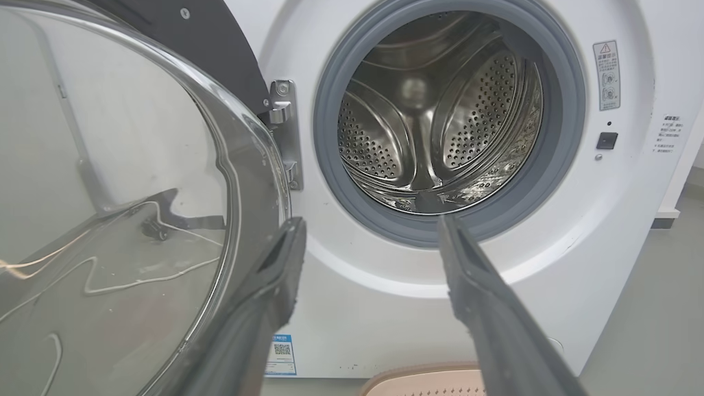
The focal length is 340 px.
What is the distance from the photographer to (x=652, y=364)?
2.059 feet

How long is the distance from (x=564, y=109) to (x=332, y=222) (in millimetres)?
339

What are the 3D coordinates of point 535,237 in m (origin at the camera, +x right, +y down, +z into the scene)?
(0.270, 0.059, 0.477)

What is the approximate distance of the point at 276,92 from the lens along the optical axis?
414 mm

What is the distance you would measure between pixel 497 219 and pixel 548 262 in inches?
4.12

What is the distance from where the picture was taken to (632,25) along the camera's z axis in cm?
34.4

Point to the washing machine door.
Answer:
(79,207)

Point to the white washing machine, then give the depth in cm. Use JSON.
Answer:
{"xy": [423, 312], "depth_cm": 53.0}

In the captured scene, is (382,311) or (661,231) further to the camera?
(661,231)

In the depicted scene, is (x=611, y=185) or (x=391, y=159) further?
(x=391, y=159)

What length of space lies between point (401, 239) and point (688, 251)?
3.647 ft

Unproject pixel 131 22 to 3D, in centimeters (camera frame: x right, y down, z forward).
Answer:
(-14.6, -11.6, 23.1)

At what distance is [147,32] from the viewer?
9.47 inches

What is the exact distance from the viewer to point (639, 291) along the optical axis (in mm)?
822

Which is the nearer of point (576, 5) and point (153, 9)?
point (153, 9)

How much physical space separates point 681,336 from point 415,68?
2.843ft

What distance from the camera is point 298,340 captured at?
578 mm

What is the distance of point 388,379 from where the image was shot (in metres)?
0.489

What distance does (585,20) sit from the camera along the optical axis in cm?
35.4
